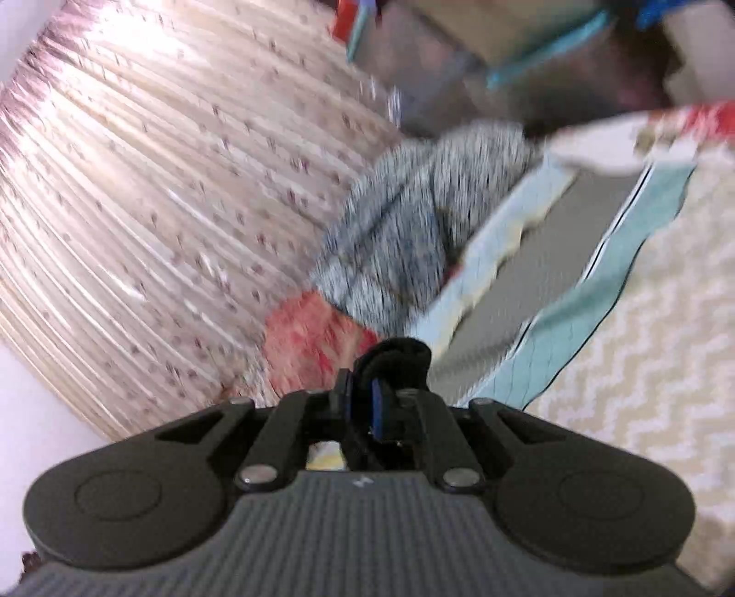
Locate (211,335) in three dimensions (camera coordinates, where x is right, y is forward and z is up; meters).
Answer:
(-0.592, 1.280, -0.162)

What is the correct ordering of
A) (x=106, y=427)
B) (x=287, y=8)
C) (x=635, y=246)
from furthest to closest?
(x=106, y=427), (x=287, y=8), (x=635, y=246)

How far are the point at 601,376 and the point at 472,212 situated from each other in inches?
18.11

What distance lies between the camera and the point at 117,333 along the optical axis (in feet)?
3.991

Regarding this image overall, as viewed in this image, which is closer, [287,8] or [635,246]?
[635,246]

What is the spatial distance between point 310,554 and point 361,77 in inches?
56.29

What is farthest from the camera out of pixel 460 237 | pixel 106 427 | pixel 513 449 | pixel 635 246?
pixel 106 427

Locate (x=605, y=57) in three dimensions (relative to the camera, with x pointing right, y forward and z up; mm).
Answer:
(409, 353, 396)

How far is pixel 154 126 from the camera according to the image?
41.86 inches

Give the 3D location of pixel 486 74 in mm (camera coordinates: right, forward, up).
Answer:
(306, 664, 533)

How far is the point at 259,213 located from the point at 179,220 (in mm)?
324

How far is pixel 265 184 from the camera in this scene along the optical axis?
1.202 m

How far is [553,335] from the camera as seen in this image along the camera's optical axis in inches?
13.16

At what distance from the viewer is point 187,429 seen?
2.79 inches

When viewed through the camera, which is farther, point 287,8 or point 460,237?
point 287,8

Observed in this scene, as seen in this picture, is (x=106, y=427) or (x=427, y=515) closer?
(x=427, y=515)

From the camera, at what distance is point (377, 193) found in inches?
30.35

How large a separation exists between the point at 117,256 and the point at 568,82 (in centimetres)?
156.6

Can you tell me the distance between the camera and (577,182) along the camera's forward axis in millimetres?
415

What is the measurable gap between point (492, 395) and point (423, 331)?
217 millimetres

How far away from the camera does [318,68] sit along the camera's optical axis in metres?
1.127

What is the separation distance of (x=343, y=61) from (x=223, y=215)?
771mm

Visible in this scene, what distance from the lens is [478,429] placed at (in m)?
0.076
